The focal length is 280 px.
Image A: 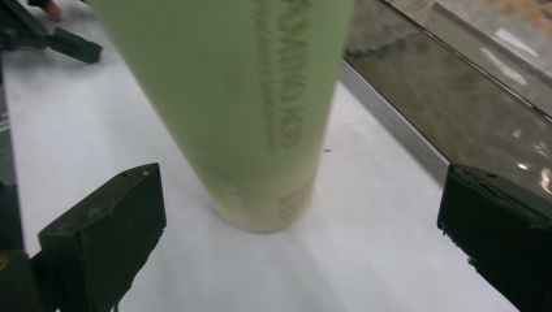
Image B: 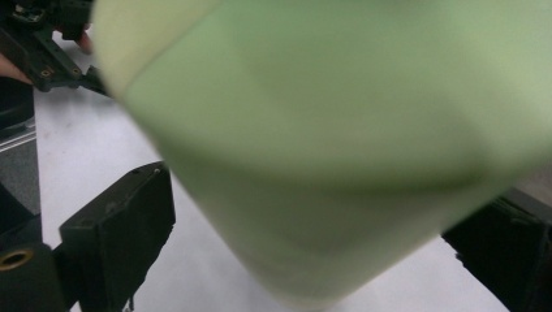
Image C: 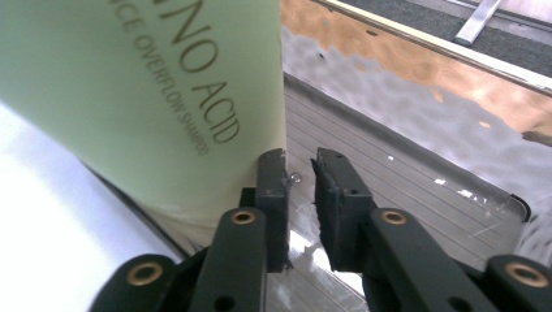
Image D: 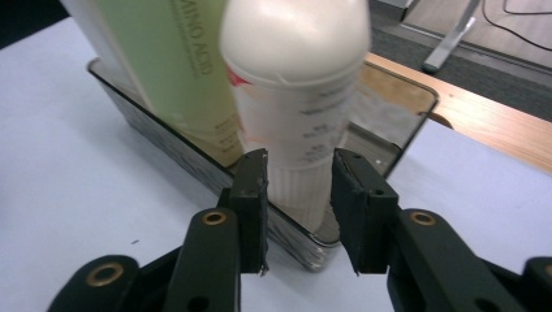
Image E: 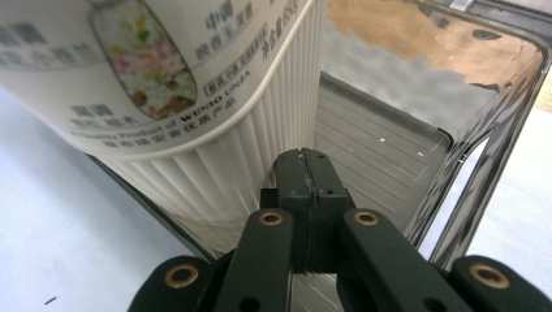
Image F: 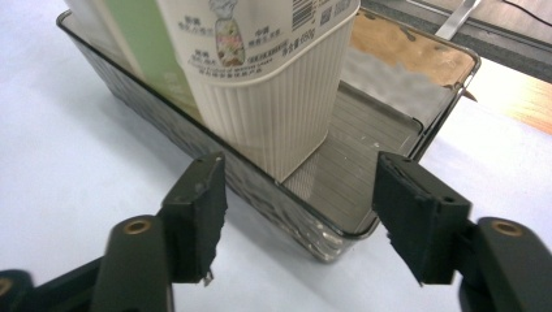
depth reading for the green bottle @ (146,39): 14.5 centimetres
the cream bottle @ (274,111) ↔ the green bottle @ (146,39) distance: 7.6 centimetres
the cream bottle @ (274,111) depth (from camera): 13.9 centimetres
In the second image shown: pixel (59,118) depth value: 28.1 centimetres
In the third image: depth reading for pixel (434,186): 18.4 centimetres
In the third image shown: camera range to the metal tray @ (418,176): 18.8 centimetres
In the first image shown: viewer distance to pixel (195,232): 20.3 centimetres
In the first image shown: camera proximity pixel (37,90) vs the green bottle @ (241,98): the green bottle @ (241,98)
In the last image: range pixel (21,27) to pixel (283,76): 37.8 centimetres
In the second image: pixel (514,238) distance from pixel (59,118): 35.1 centimetres
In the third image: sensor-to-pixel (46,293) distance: 16.9 centimetres
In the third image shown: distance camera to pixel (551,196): 15.9 centimetres
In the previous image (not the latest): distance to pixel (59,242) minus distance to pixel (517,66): 3.7 centimetres
